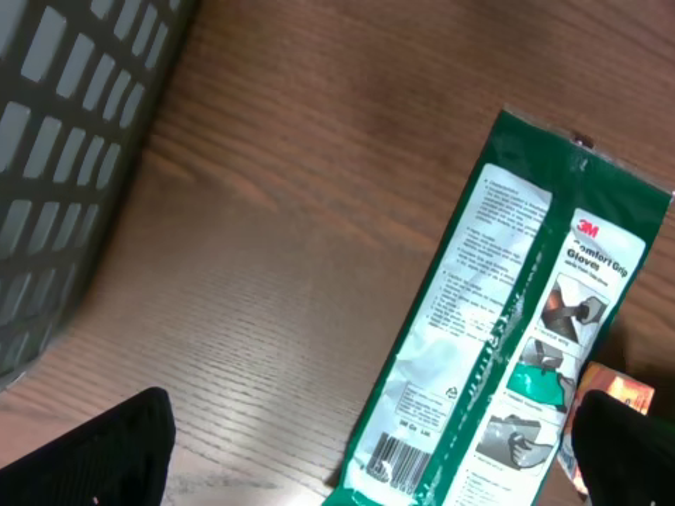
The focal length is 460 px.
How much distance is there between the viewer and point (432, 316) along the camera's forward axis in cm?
30.6

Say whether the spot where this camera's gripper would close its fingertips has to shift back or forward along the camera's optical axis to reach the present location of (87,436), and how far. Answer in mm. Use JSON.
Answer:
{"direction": "back", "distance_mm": 20}

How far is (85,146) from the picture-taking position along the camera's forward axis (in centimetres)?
22.8

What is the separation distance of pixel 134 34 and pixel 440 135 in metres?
0.191

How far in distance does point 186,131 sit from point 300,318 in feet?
0.484

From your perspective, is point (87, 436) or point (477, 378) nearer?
point (87, 436)

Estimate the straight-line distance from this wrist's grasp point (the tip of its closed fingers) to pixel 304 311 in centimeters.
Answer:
22.3

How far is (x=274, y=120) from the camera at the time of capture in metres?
0.313

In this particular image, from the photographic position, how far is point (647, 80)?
0.308 m

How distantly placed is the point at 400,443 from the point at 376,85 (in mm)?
244

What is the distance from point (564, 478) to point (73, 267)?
0.353 meters

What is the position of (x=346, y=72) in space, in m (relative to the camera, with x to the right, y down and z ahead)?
(0.007, -0.123, 0.311)

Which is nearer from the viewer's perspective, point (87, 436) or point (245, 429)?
point (87, 436)

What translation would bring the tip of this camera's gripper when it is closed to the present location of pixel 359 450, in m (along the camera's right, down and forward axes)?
(0.009, 0.100, 0.212)

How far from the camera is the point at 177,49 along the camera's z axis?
31.2 centimetres

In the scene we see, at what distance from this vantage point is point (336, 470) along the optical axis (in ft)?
1.047

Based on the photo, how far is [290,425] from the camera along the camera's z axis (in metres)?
0.319

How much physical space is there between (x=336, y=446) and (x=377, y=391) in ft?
0.164

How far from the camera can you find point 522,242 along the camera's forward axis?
299mm

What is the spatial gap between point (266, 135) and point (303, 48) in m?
0.064

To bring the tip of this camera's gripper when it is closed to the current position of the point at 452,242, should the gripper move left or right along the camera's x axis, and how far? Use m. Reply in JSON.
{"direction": "right", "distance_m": 0.072}

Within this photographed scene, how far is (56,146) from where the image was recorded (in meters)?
0.204

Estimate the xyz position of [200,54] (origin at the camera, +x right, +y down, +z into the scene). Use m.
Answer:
(-0.091, -0.134, 0.312)

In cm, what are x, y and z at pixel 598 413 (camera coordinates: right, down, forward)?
(5.0, 3.1, 8.3)

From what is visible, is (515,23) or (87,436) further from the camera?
(515,23)
